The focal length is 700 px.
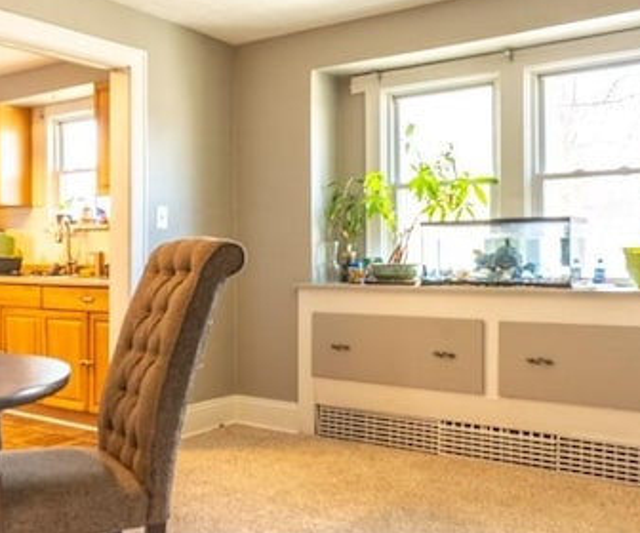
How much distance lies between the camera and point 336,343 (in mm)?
3839

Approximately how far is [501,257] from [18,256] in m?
3.98

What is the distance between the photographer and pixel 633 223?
3200 millimetres

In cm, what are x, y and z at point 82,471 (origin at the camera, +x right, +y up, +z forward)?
(-54, -48, 174)

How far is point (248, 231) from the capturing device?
4339 millimetres

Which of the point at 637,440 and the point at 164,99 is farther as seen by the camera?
the point at 164,99

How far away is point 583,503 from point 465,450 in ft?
2.58

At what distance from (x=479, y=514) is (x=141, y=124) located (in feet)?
8.55

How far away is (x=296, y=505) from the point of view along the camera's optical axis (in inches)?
110

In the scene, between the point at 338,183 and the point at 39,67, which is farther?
the point at 39,67

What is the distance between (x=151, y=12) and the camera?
3922 mm

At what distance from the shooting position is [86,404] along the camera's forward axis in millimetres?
4344

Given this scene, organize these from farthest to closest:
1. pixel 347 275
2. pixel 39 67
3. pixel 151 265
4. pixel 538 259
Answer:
pixel 39 67 > pixel 347 275 > pixel 538 259 > pixel 151 265

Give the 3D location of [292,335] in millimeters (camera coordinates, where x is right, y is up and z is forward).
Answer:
(-145, -401, 4111)

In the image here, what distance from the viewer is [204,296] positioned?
69.1 inches

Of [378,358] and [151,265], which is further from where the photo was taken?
[378,358]

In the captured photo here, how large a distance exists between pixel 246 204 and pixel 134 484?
109 inches

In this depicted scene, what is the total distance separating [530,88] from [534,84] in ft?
0.11

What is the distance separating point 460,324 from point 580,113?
4.08ft

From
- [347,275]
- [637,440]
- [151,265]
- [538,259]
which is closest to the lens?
[151,265]

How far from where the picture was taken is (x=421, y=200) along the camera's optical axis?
3.82 metres

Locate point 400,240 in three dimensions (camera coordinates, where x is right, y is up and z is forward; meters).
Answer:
(0.47, 0.15, 3.99)

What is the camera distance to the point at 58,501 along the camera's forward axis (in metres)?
1.64
